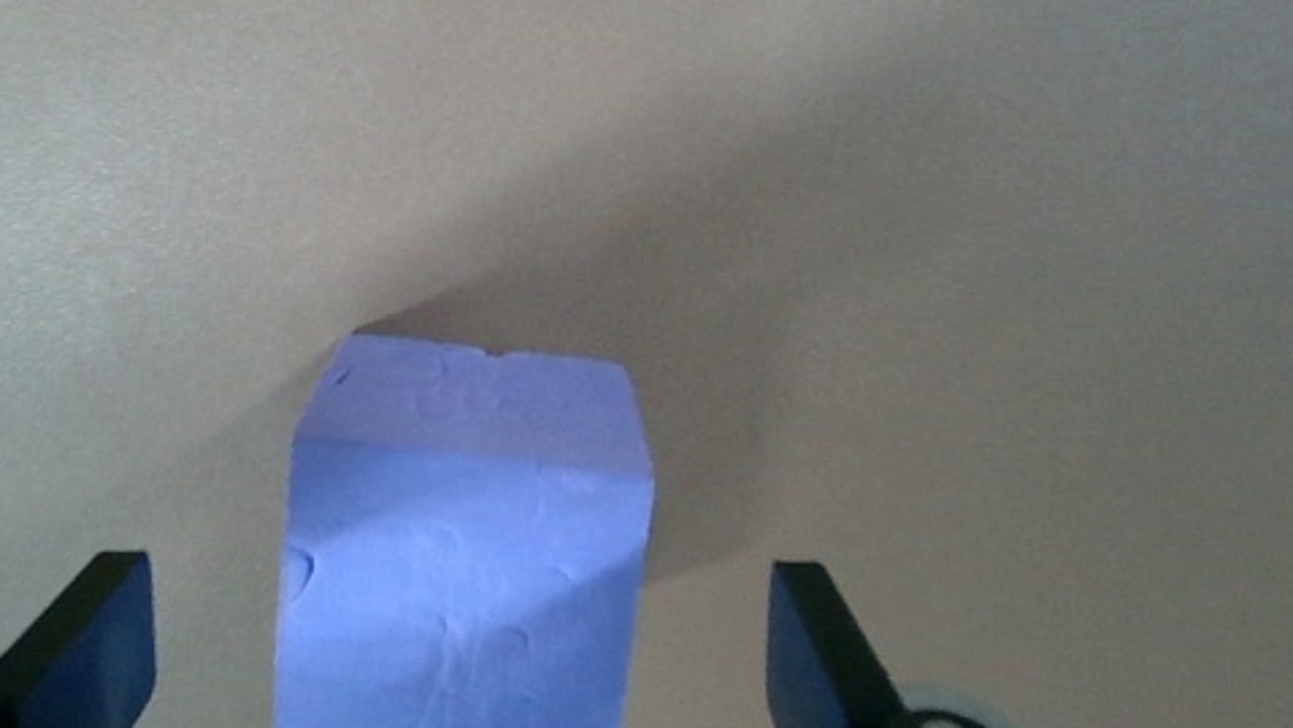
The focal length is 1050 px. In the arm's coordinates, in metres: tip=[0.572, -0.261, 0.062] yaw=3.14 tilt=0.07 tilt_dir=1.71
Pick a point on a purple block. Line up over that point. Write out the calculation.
Purple block: pixel (469, 529)
Going straight down, the gripper lands at: (464, 584)
Offset right in the image ≈ 0.001 m
Offset up in the image ≈ 0.010 m
Image right, in the arm's axes = (cos(yaw), sin(yaw)) = (cos(3.14), sin(3.14)) = (-1.000, 0.002)
Image up, in the arm's axes = (-sin(yaw), cos(yaw)) = (-0.002, -1.000)
Move = offset right × image right + offset up × image up = 0.001 × (-1.000, 0.002) + 0.010 × (-0.002, -1.000) = (-0.001, -0.010) m
Goal = tip + move = (0.572, -0.261) + (-0.001, -0.010) = (0.571, -0.271) m
Distance to move = √((-0.001)² + (-0.010)²) = 0.010 m
Lined up before moving (within 0.02 m)? 0.010 < 0.02, so yes
